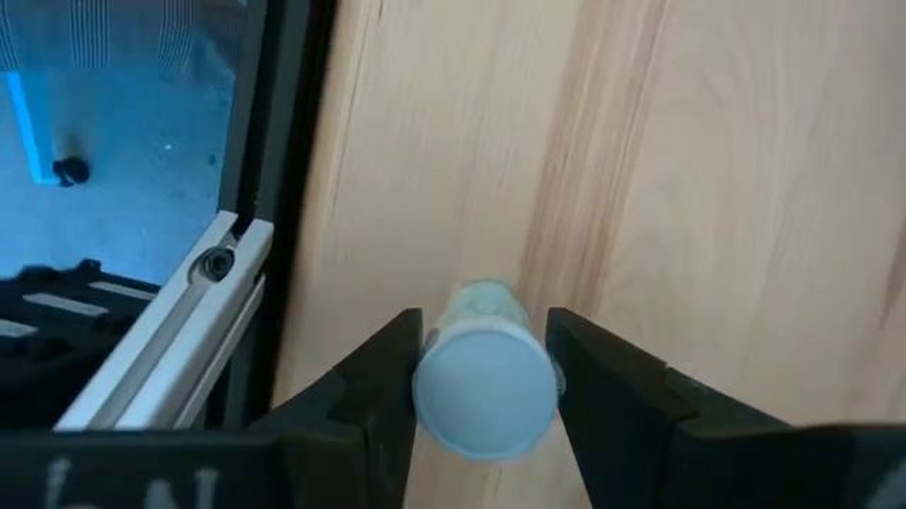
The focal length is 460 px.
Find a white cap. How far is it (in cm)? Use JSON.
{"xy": [486, 379], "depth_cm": 8.1}
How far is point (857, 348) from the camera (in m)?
0.135
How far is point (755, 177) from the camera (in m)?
0.133
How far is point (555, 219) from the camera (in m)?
0.140
